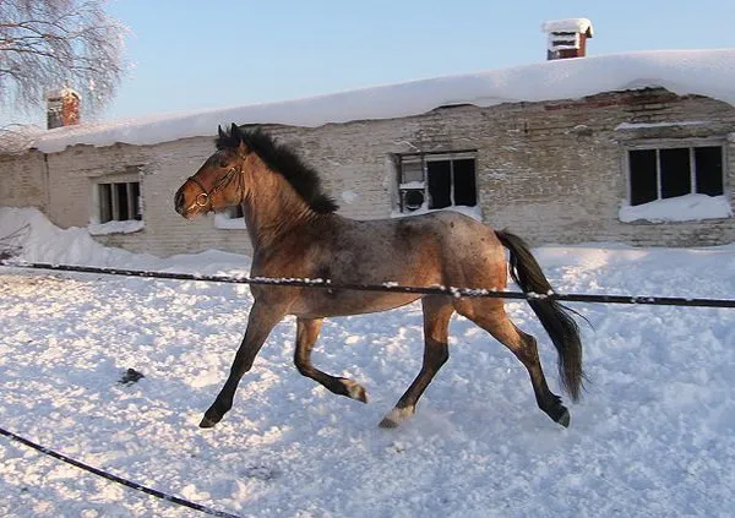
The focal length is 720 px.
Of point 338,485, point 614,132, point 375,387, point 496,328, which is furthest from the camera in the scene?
point 614,132

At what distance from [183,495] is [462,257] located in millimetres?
2089

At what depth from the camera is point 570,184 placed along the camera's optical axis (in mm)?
9125

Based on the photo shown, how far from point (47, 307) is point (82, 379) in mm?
3645

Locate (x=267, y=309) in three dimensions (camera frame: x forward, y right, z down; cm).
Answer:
(425, -59, 30)

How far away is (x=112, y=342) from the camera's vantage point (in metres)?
7.13

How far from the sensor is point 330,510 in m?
3.51

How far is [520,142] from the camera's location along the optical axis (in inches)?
369

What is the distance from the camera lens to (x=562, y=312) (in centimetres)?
465

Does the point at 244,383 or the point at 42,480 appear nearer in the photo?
the point at 42,480

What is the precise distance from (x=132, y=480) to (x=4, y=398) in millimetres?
2188

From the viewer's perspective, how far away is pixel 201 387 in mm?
5641

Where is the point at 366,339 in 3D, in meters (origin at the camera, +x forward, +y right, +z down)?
(6.55, -0.01, 0.74)

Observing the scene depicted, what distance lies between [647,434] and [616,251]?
4945mm

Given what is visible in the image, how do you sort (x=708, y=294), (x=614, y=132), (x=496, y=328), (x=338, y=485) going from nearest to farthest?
(x=338, y=485) < (x=496, y=328) < (x=708, y=294) < (x=614, y=132)

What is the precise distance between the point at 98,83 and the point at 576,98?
10.5 meters

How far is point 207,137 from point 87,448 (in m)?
7.93

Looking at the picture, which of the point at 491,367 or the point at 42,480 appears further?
the point at 491,367

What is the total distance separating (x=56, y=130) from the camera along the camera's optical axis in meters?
15.1

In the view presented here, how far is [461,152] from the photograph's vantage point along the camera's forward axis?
9.95 metres

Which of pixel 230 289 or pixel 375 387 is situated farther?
pixel 230 289

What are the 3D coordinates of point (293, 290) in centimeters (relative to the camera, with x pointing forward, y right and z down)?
(428, -44, 19)

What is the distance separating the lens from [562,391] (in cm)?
484
